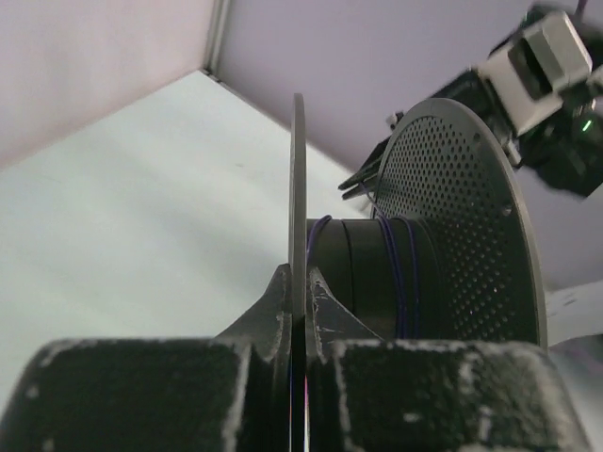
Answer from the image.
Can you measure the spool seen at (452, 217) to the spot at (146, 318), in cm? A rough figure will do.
45 cm
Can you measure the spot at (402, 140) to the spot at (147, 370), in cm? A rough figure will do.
21 cm
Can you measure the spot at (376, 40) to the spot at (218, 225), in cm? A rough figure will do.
46 cm
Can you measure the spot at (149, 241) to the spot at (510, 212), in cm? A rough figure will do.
53 cm
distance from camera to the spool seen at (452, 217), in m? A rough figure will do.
0.15 m
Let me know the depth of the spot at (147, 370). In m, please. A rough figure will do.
0.03 m
